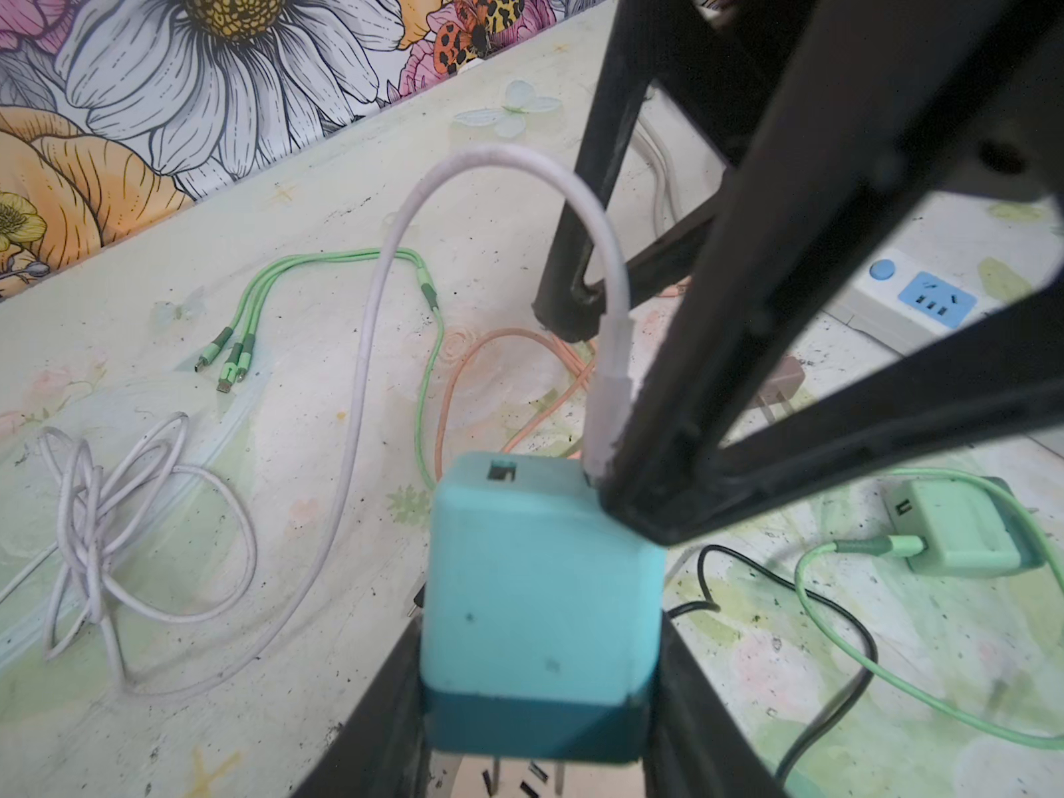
| the teal charger block at x=546, y=580 distance from lens | 7 centimetres |
| the teal charger block at x=546, y=580 grasp width | 4 centimetres |
| the teal cube-shaped charger plug at x=975, y=538 depth from viewpoint | 21 centimetres |
